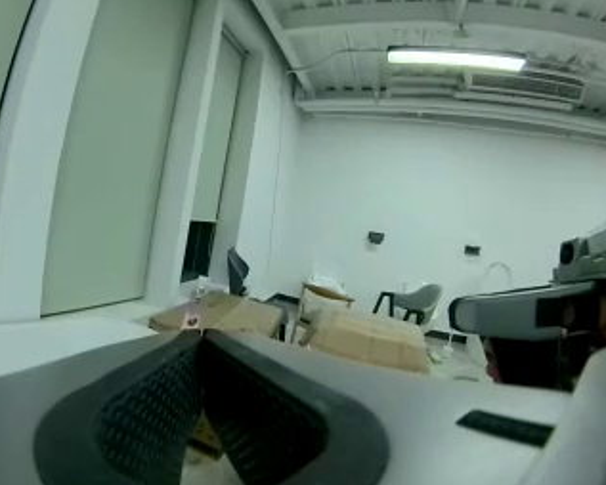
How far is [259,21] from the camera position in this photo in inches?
83.98

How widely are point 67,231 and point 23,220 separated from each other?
35.4cm

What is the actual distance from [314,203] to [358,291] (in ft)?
4.05

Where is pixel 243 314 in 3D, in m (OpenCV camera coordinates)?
(-0.315, 0.410, 1.619)

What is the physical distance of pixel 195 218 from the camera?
214.5cm

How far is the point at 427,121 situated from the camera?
3.60m

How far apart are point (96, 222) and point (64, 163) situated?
36.5 centimetres

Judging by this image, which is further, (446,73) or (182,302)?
(446,73)

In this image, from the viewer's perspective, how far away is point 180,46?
4.928 feet

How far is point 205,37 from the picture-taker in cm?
153.6

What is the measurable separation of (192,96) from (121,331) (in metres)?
1.45

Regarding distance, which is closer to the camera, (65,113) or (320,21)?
(65,113)

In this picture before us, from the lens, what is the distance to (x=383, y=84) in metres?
3.50

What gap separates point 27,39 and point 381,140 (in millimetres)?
3799

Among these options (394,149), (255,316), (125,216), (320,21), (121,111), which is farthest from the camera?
(394,149)

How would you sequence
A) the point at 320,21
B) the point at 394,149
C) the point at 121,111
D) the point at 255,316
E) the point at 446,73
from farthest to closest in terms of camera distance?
the point at 394,149 → the point at 446,73 → the point at 320,21 → the point at 255,316 → the point at 121,111

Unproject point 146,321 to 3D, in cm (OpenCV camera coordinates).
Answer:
(-84.2, 48.3, 145.7)

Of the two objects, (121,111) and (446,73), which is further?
(446,73)

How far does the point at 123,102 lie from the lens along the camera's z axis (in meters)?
1.17

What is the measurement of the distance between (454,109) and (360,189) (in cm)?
145.0

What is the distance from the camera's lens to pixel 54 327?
2.844 feet

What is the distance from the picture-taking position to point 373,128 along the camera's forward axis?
373.1 centimetres

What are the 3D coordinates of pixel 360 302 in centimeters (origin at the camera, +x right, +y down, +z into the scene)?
(72.5, 75.0, 382.6)
